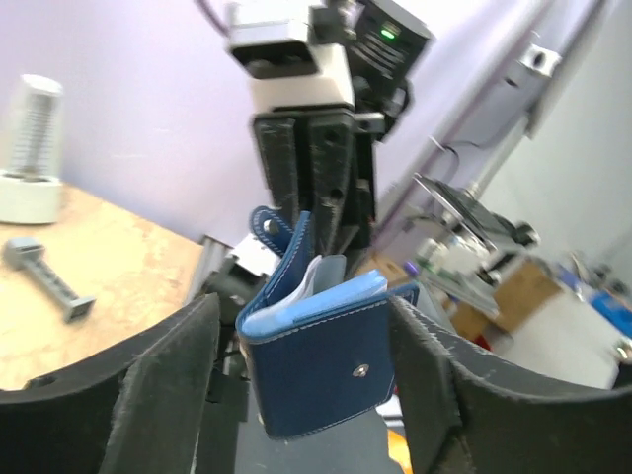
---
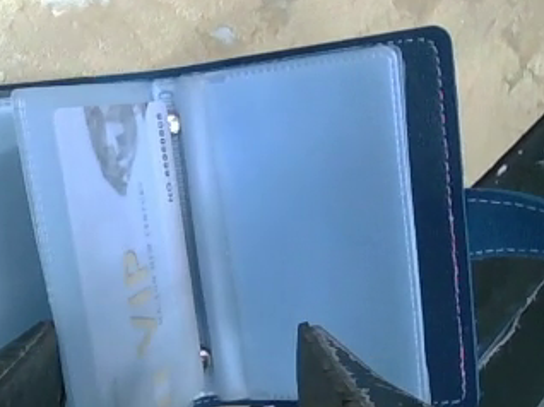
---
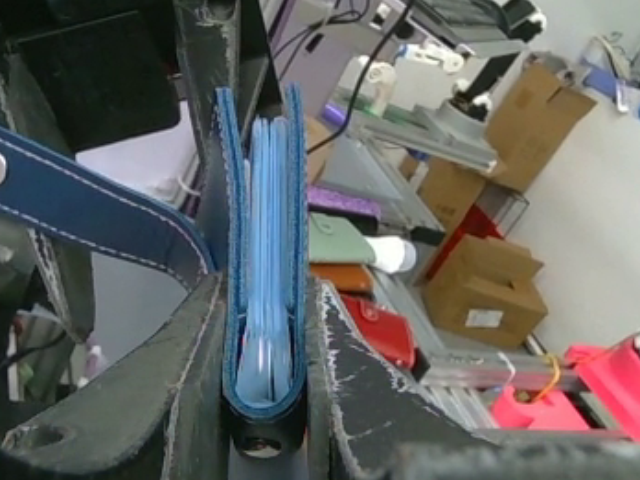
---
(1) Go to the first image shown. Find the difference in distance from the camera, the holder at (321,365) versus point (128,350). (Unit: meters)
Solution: Roughly 0.066 meters.
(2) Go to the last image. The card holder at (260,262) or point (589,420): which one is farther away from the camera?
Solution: Point (589,420).
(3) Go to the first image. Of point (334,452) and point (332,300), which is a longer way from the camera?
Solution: Point (334,452).
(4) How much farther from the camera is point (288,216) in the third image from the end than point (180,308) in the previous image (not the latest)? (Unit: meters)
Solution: 0.047 meters.
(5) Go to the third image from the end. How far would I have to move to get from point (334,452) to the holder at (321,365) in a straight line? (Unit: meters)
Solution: Roughly 0.462 meters.
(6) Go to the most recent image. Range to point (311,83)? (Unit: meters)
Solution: Roughly 0.926 meters.
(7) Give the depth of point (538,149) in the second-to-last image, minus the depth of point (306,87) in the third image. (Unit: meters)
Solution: -0.606 meters.
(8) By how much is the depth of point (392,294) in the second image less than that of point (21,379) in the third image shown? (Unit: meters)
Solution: 0.362 meters.
